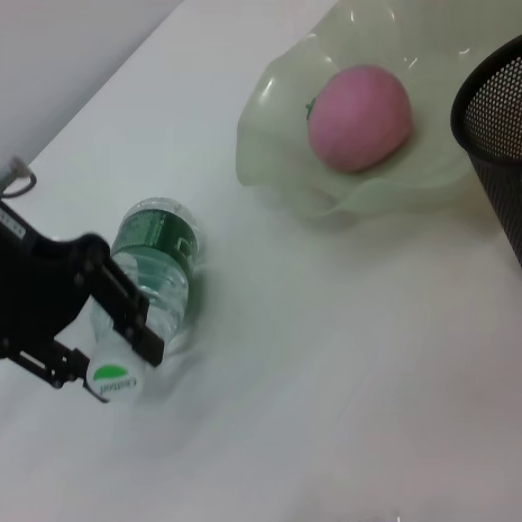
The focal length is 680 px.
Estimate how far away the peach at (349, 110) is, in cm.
42.9
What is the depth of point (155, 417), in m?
0.435
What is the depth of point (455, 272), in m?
0.366
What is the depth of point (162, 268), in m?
0.432
